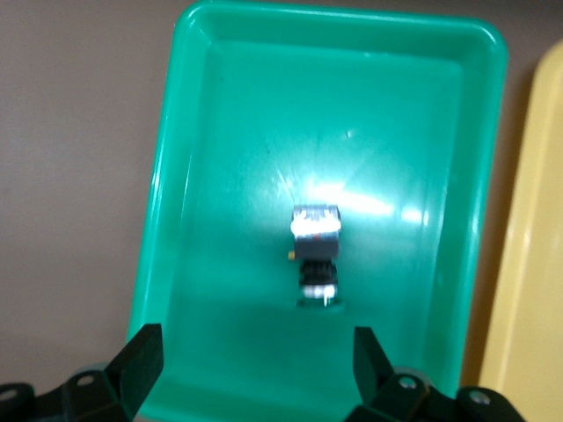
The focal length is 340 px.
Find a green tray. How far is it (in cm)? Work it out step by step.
Position in the image: (362, 112)
Opposite edges: (150, 195), (479, 243)
Size in pixels = sqrt((479 - 150)**2 + (243 - 195)**2) = 332 px
Real size ~ 24.9 cm
Distance from the camera = focal length * real size / size in pixels = 340 * 24.9 / 332 = 25.5 cm
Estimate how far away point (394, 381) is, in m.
0.107
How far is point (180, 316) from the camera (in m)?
0.288
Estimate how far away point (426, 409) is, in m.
0.098
